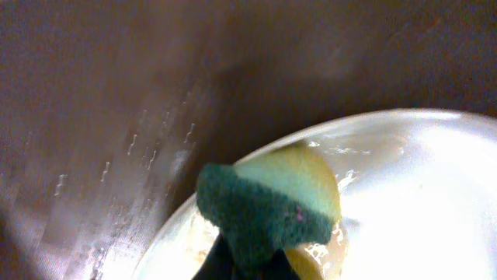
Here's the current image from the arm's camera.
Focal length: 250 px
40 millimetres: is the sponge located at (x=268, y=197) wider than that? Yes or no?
No
